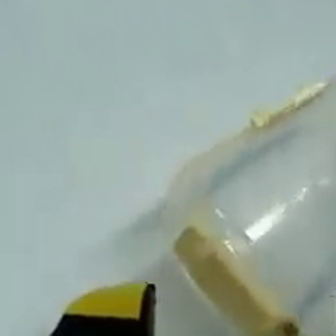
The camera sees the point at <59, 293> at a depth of 18.1 cm.
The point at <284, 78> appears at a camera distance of 31.5 cm.
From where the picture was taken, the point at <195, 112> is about 26.5 cm away.
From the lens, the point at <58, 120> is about 23.2 cm away.
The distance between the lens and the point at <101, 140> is 23.3 cm.
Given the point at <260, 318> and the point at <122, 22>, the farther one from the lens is the point at <122, 22>.
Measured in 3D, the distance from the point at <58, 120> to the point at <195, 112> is 10.1 cm.
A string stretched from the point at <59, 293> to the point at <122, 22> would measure 22.4 cm.
